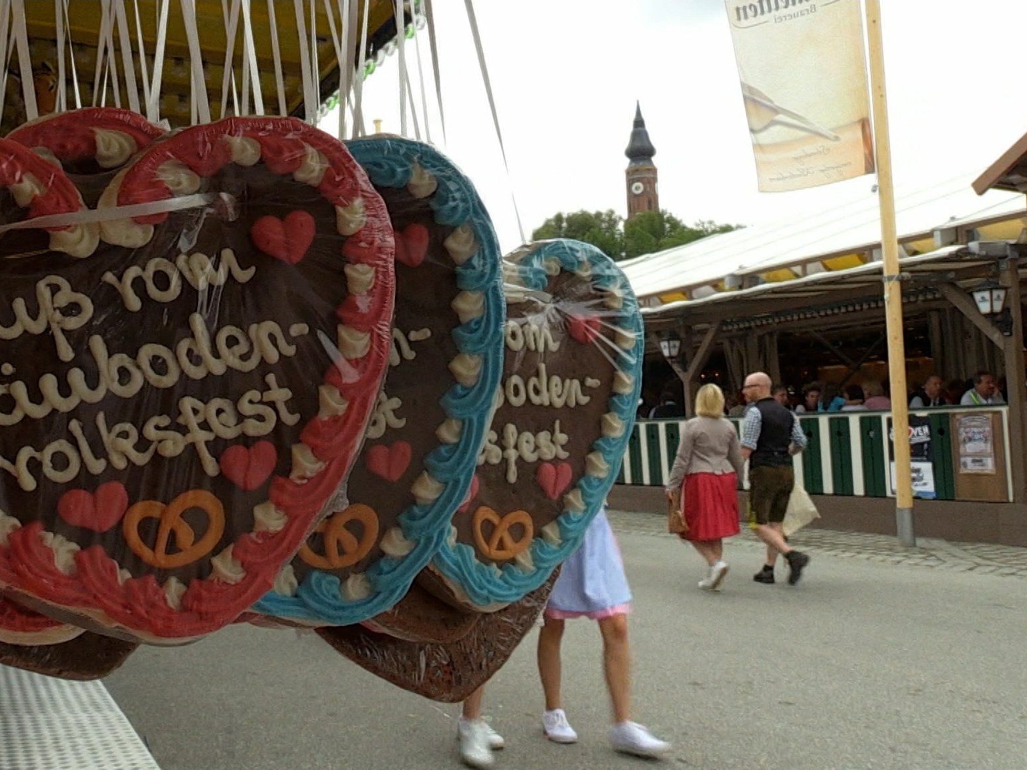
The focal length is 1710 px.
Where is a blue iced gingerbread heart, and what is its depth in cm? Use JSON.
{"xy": [410, 395], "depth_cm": 91.7}
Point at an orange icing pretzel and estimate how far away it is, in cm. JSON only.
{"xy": [175, 528], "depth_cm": 83.4}
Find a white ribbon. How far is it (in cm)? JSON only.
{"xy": [99, 215], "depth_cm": 82.4}
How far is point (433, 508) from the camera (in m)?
0.91
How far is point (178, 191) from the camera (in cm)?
83.4
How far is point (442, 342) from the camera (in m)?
0.91
